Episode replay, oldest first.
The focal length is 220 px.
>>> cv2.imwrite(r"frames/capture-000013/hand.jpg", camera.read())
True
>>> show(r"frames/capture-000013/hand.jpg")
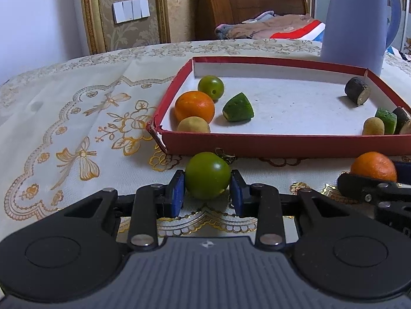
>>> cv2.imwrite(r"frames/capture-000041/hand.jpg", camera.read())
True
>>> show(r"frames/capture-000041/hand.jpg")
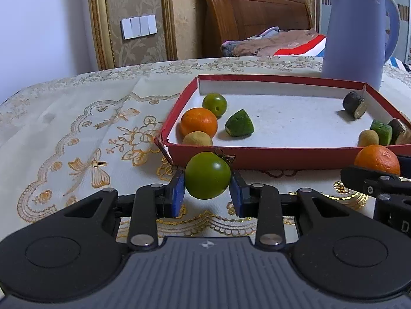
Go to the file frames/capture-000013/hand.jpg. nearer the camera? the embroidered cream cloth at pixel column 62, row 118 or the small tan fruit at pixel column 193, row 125 small tan fruit
